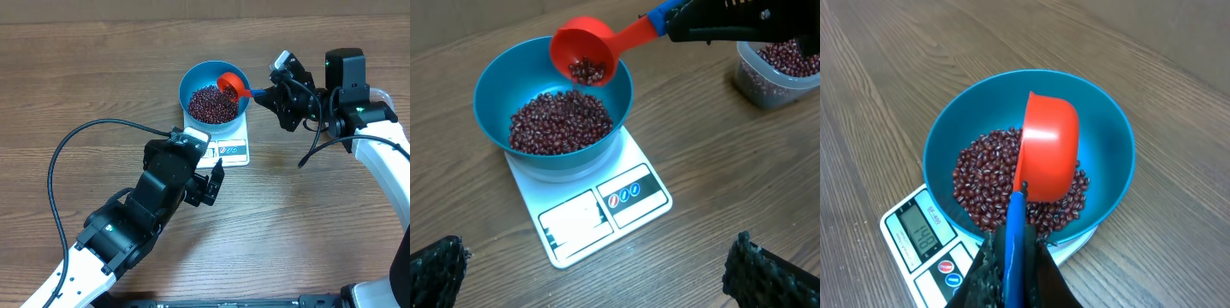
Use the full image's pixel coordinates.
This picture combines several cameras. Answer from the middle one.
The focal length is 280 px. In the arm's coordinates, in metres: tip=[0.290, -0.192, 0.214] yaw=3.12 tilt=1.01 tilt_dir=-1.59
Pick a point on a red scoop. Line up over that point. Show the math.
Red scoop: at (584, 51)
Where the gripper would land: (598, 302)
Offset right in the image ~ -0.016 m
Offset up in the image ~ 0.194 m
Image right, in the arm's axes = (cos(yaw), sin(yaw)) = (cos(3.12), sin(3.12)) = (-1.000, 0.022)
Image up, in the arm's axes = (-sin(yaw), cos(yaw)) = (-0.022, -1.000)
Move = offset right * image right + offset up * image up = -0.016 * (-1.000, 0.022) + 0.194 * (-0.022, -1.000) = (0.012, -0.194) m
Target = tip + move = (0.290, -0.192) + (0.012, -0.194) = (0.302, -0.386) m
Distance to move = sqrt(0.012**2 + (-0.194)**2) = 0.194 m
Lined up before moving (within 0.02 m)? 0.194 >= 0.02, so no
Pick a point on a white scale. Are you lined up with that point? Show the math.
White scale: at (600, 210)
Where the gripper would land: (598, 302)
Offset right in the image ~ 0.001 m
Offset up in the image ~ 0.090 m
Image right, in the arm's axes = (cos(yaw), sin(yaw)) = (cos(3.12), sin(3.12)) = (-1.000, 0.022)
Image up, in the arm's axes = (-sin(yaw), cos(yaw)) = (-0.022, -1.000)
Move = offset right * image right + offset up * image up = 0.001 * (-1.000, 0.022) + 0.090 * (-0.022, -1.000) = (-0.003, -0.090) m
Target = tip + move = (0.290, -0.192) + (-0.003, -0.090) = (0.287, -0.282) m
Distance to move = sqrt((-0.003)**2 + (-0.090)**2) = 0.090 m
Lined up (within 0.02 m)? 0.090 >= 0.02, so no
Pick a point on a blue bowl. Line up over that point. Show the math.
Blue bowl: at (488, 94)
Where the gripper would land: (598, 302)
Offset right in the image ~ -0.124 m
Offset up in the image ~ 0.197 m
Image right, in the arm's axes = (cos(yaw), sin(yaw)) = (cos(3.12), sin(3.12)) = (-1.000, 0.022)
Image up, in the arm's axes = (-sin(yaw), cos(yaw)) = (-0.022, -1.000)
Move = offset right * image right + offset up * image up = -0.124 * (-1.000, 0.022) + 0.197 * (-0.022, -1.000) = (0.120, -0.200) m
Target = tip + move = (0.290, -0.192) + (0.120, -0.200) = (0.410, -0.392) m
Distance to move = sqrt(0.120**2 + (-0.200)**2) = 0.233 m
Lined up before moving (within 0.02 m)? 0.233 >= 0.02, so no
